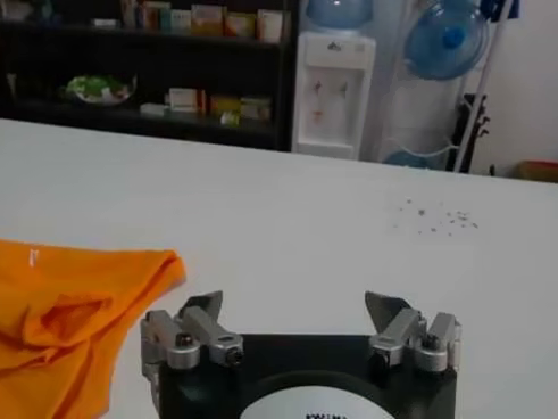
Measured from the camera, the surface at (x=540, y=132) is 176.0 centimetres away.
Of the surface at (x=488, y=341) and the surface at (x=419, y=282), the one nearer the lens is the surface at (x=488, y=341).
The surface at (x=471, y=338) appears at a camera distance of 34.1 centimetres.
Given the surface at (x=243, y=165) and the surface at (x=532, y=259), the farther one from the lens is the surface at (x=243, y=165).
